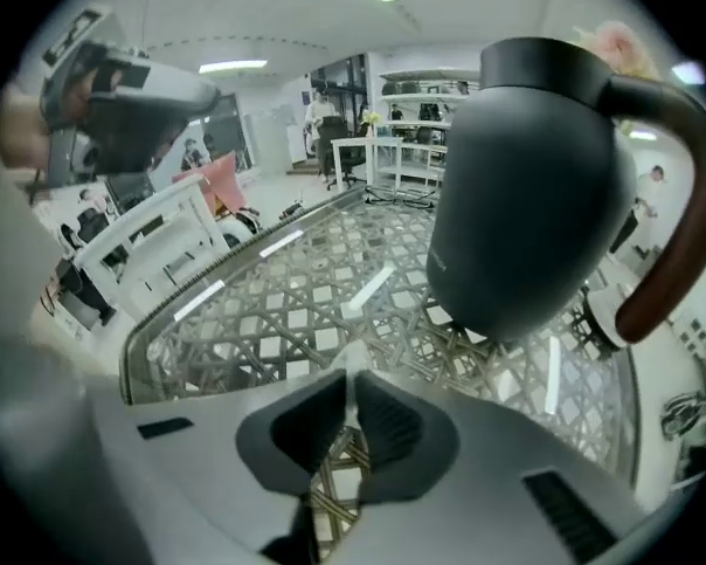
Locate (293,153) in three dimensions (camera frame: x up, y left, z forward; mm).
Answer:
(3616, 1651, 4190)

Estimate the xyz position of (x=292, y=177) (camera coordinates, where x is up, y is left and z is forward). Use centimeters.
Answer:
(251.8, 143.4, 374.0)

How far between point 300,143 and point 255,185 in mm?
1865

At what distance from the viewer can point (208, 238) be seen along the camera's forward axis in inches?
24.36

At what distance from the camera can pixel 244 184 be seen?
3654 mm

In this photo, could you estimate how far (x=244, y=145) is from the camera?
11.716 feet

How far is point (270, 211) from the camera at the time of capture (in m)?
2.203

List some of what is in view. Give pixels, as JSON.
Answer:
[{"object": "dark matte rounded teapot", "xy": [535, 183]}]

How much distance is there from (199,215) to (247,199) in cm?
299.8

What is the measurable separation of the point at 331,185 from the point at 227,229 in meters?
2.284

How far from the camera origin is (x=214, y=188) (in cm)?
122.0

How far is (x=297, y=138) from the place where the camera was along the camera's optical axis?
401.3 centimetres

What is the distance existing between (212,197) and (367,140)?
1.617 meters

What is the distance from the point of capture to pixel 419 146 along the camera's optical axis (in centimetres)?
216.9

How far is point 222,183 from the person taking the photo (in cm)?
127.7
